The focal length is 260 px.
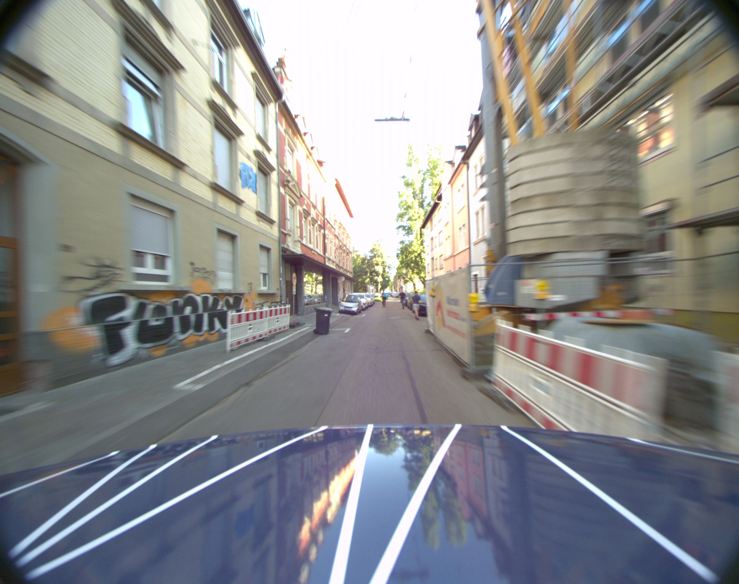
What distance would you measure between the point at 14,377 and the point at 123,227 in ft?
10.3

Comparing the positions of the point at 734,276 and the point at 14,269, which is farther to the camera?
the point at 734,276

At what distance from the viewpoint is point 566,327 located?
4.39 m

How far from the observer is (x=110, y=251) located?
5305 millimetres

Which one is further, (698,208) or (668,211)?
(668,211)

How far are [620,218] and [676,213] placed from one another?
2372 millimetres

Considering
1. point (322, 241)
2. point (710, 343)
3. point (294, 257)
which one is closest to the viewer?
point (710, 343)

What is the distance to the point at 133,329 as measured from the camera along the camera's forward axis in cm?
558

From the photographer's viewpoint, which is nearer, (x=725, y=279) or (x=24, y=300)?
(x=24, y=300)

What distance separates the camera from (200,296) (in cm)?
784

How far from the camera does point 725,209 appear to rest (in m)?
4.83

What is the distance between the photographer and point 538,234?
4.93 metres

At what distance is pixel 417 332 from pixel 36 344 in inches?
390

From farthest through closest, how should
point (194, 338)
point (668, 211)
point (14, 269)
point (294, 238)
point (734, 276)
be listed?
point (294, 238) > point (194, 338) > point (668, 211) > point (734, 276) > point (14, 269)

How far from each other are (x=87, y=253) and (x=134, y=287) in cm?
129

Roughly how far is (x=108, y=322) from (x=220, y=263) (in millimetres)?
4206

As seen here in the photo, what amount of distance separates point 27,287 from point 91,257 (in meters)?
1.02

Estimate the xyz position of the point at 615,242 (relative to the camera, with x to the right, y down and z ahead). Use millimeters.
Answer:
(4432, -943, 4705)

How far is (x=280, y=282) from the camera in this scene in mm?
13644

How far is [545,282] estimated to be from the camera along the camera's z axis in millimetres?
5053

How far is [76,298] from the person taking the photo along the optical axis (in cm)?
473

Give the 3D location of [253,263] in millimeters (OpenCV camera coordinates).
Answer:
(-4990, -1339, 11016)

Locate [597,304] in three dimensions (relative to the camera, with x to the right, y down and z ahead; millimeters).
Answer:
(4057, 177, 4648)
